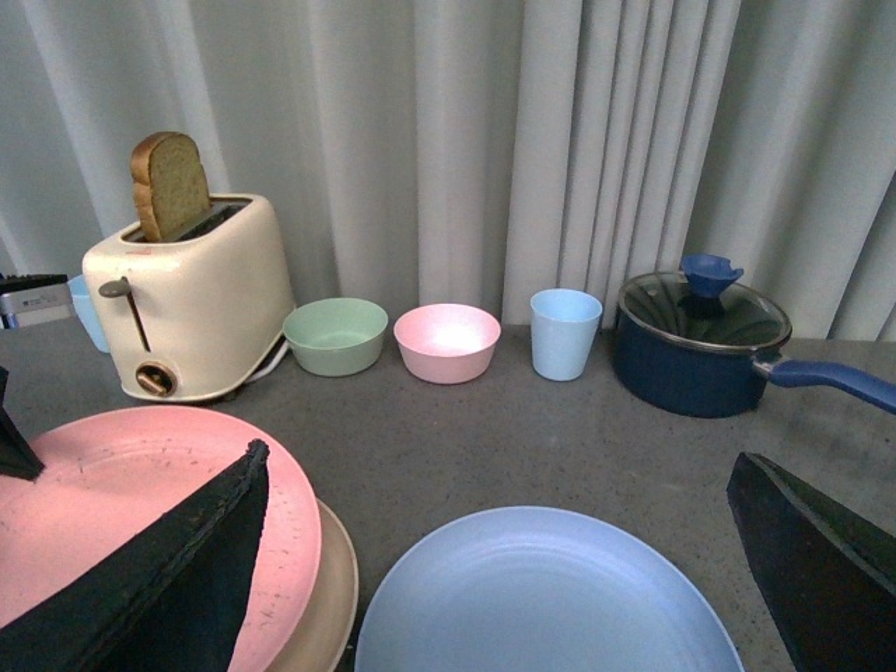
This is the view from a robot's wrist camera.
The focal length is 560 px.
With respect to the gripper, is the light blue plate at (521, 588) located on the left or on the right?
right
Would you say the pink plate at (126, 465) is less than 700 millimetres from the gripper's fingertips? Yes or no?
yes
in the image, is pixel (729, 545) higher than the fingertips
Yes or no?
no
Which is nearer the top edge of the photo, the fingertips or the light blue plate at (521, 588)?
the fingertips
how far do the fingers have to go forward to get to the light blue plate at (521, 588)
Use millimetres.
174
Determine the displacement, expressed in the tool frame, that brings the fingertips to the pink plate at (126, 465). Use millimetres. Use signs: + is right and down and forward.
(-244, 210, 228)
